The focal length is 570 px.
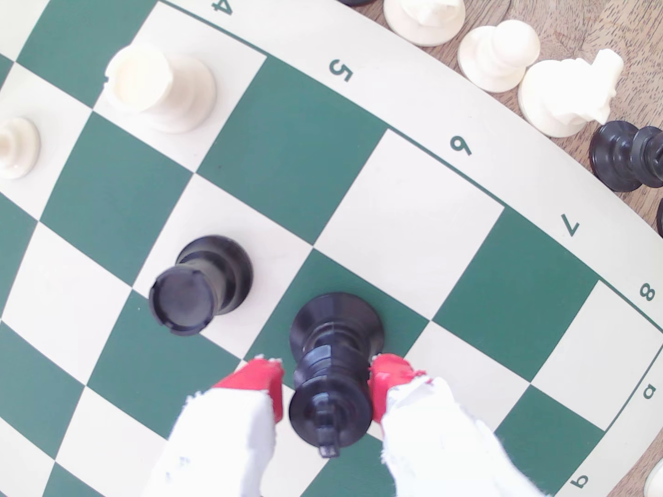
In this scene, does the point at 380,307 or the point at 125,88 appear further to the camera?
the point at 380,307

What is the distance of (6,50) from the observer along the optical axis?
0.14 metres

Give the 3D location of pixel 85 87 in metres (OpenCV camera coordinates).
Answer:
(-0.071, -0.047, 0.144)

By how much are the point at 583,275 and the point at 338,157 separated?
7.7 centimetres

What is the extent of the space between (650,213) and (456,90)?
0.234 ft

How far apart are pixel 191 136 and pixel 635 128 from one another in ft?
0.41

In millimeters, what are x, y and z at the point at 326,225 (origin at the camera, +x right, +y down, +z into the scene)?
(-1, -6, 148)

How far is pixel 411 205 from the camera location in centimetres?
14.7

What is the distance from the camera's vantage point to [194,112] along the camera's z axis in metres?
0.14

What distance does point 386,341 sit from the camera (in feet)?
0.50

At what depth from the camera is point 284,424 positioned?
0.16 metres

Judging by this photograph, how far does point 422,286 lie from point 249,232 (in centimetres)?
4.8

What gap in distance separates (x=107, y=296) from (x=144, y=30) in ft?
0.26

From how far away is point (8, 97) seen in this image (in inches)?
5.70

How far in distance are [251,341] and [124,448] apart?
5.8 centimetres

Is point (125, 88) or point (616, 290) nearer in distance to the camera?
point (125, 88)

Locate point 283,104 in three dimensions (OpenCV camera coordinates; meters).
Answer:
(-0.012, -0.038, 0.144)

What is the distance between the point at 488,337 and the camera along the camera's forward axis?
0.15m

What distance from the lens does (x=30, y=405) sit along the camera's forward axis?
160 millimetres

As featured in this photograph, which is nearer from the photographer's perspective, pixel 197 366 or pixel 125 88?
pixel 125 88

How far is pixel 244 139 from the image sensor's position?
14.6 centimetres
